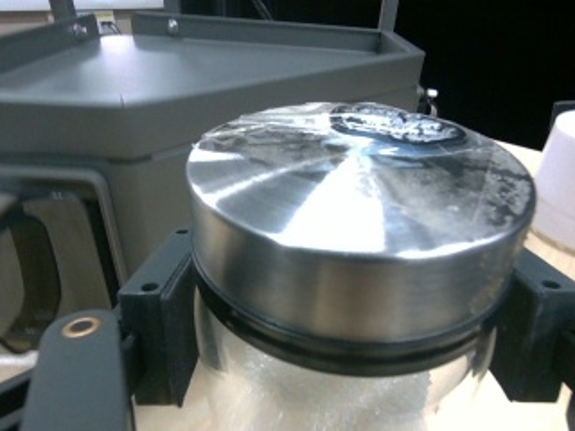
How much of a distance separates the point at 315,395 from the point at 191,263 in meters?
0.037

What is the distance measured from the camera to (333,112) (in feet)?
0.297

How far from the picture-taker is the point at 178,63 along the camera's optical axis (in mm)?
286

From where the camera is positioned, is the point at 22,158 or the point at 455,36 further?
the point at 455,36

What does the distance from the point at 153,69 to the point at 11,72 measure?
8.5 centimetres

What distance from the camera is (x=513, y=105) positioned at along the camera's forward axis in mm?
963

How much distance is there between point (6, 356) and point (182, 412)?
8.0cm

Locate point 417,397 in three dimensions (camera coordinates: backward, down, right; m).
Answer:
(-0.066, 0.031, 0.022)

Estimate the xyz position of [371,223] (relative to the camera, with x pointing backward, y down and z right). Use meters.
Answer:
(-0.056, 0.001, 0.012)

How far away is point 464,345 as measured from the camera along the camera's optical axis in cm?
6.5

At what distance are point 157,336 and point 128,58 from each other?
0.282 m

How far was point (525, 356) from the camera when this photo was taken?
73 mm

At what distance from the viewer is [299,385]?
0.065m

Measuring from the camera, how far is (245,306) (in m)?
0.063

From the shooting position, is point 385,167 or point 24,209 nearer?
point 385,167

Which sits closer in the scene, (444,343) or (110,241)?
(444,343)

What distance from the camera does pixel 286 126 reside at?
3.31 inches

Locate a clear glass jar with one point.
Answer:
[333, 385]
